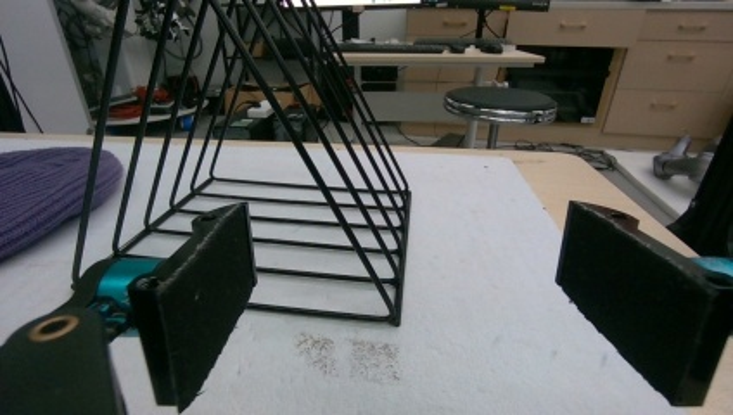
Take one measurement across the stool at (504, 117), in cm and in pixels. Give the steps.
True span ~ 23.1 cm
Edge pixels: (465, 117), (554, 117)
Span in the image = 554 - 465 = 89 px
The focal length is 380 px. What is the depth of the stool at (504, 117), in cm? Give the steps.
Distance = focal length * true span / span in the image = 380 * 23.1 / 89 = 98.6 cm
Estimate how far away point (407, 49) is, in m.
1.441
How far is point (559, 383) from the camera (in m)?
0.169
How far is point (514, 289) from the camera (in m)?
0.224
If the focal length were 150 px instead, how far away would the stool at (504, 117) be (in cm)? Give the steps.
Distance = focal length * true span / span in the image = 150 * 23.1 / 89 = 38.9 cm
